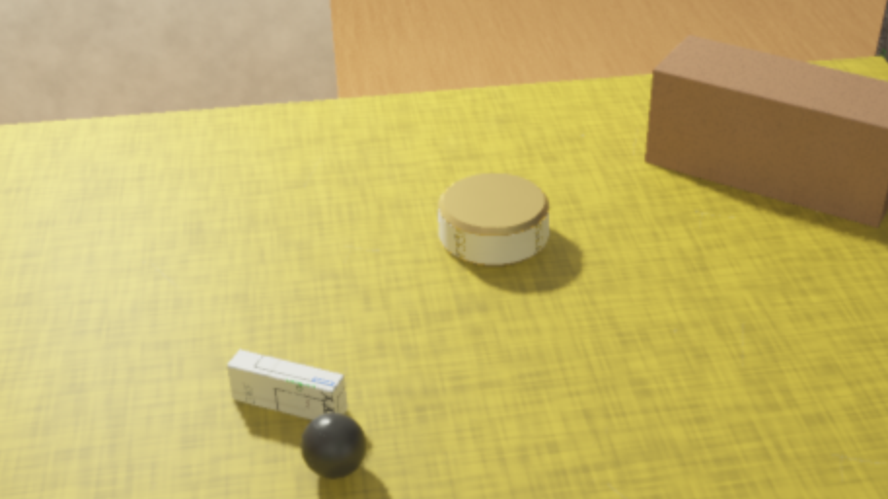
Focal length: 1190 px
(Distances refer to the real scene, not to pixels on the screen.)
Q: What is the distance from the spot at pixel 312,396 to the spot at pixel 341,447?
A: 2.5 inches
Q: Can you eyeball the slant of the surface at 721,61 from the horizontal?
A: 0°
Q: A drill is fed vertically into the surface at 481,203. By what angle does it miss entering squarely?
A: 0°
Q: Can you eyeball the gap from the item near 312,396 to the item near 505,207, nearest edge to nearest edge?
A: 6.9 inches
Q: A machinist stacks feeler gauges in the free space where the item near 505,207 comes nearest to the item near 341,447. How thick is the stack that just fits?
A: 8.1 inches
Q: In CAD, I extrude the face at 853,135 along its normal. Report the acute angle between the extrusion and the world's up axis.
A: 90°
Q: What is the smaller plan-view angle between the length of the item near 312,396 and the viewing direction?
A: 67°
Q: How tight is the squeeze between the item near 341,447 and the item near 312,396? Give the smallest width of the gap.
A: 0.7 inches
